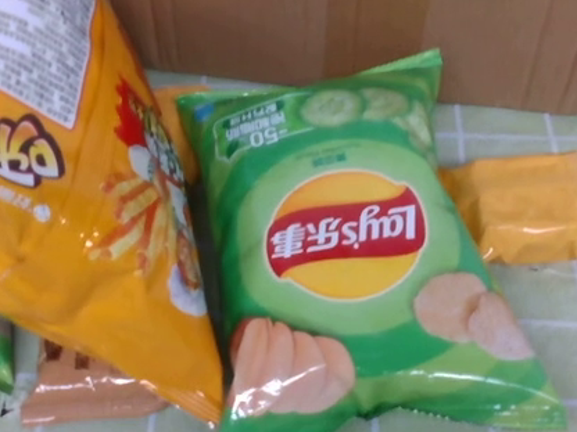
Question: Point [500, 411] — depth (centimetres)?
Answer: 33.3 cm

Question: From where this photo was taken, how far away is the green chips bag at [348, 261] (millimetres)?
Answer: 345 mm

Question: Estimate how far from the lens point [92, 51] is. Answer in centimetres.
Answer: 31.5 cm

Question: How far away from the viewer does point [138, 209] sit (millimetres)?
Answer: 309 mm

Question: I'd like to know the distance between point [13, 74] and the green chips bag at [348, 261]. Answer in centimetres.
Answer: 14.7 cm

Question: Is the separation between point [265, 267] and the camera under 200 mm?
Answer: No

